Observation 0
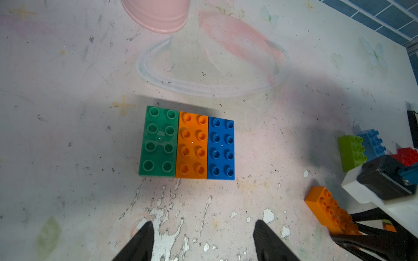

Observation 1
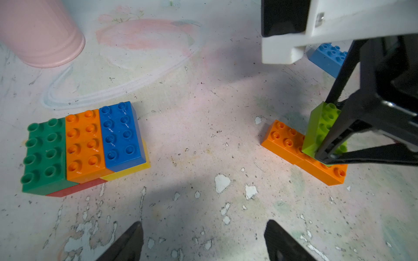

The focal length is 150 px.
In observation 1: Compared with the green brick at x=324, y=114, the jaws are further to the left in the image.
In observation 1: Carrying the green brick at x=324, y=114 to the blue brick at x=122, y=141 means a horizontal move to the left in the frame.
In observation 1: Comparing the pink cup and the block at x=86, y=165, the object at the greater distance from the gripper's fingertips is the pink cup.
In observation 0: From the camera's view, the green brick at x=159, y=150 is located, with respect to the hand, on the left.
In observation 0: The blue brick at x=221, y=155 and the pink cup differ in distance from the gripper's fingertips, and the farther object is the pink cup.
